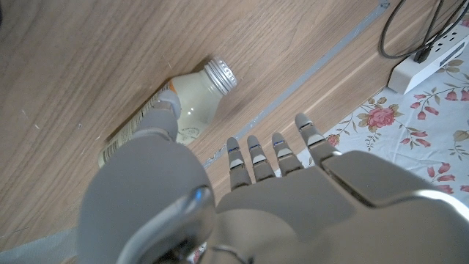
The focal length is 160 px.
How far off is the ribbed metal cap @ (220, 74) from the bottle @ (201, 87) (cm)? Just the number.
2.4
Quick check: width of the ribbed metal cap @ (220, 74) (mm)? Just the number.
23
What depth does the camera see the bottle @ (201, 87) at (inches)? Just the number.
6.7
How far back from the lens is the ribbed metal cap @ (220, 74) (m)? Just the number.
0.172
